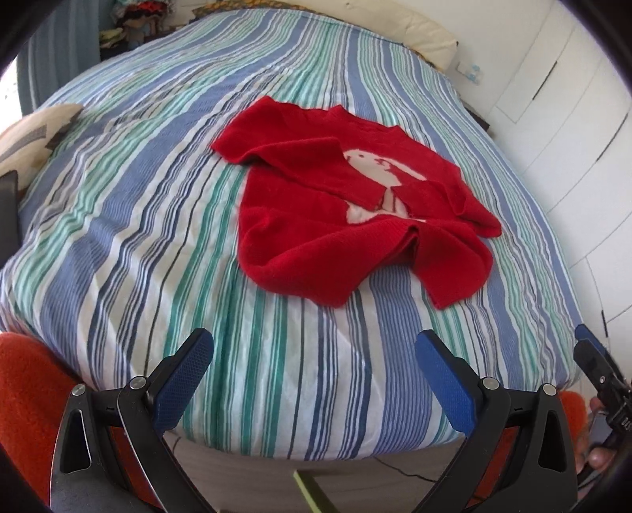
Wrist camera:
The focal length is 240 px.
Query: Depth of the spot at pixel (138, 134) from the viewer?
Result: 26.5 centimeters.
Query: Is the spot at pixel (237, 292) more distant from the camera than 30 centimeters? Answer yes or no.
Result: No.
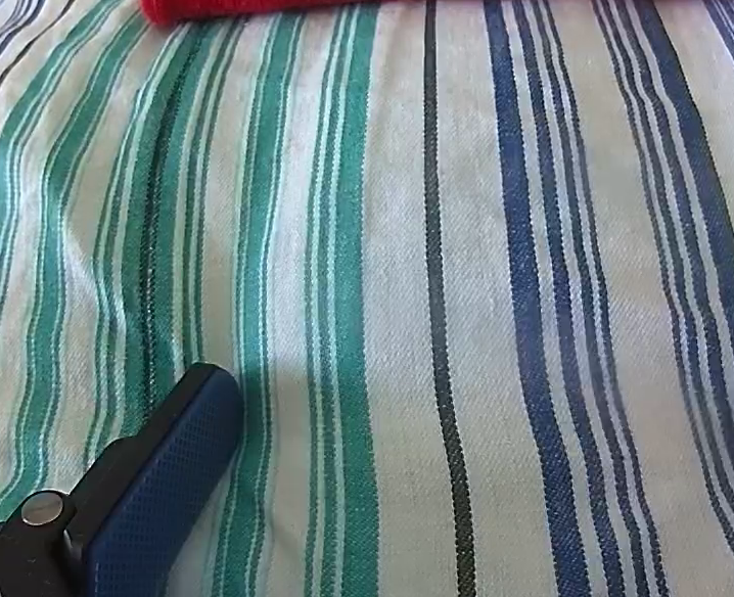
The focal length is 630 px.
Query: Depth of the spot at pixel (332, 313) from the viewer?
Result: 10.3 centimeters.
Query: Is the spot at pixel (540, 239) more distant from the camera than 7 centimeters? Answer yes or no.
Result: Yes.
